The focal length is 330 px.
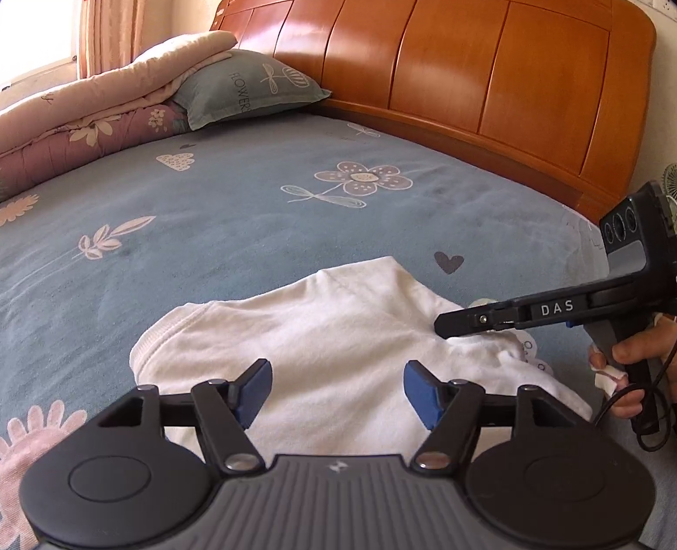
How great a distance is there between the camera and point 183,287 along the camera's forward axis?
0.936 ft

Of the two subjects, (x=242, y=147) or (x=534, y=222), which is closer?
(x=534, y=222)

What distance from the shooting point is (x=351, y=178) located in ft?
1.747

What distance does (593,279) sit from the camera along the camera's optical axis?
0.366 metres

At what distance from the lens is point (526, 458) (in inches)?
2.14

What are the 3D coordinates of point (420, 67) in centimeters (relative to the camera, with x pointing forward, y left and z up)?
(69.3, -21.1, 53.6)

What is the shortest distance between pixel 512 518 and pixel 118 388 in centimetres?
25.2

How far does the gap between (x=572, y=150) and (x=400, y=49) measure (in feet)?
1.653

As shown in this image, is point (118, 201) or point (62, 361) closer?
point (62, 361)

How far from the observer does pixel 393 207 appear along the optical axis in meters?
0.450

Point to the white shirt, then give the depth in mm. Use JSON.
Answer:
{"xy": [324, 343], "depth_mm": 198}

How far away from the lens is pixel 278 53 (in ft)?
3.189

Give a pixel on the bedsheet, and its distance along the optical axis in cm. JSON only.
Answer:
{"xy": [210, 221], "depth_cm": 38.2}

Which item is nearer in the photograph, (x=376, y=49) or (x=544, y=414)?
(x=544, y=414)

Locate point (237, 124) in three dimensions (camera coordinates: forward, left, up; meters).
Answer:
(0.801, 0.278, 0.417)

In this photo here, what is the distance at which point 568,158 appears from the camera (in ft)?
1.779

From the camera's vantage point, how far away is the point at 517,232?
0.432 meters

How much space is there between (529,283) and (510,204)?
0.799 feet

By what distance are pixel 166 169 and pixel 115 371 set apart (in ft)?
1.460
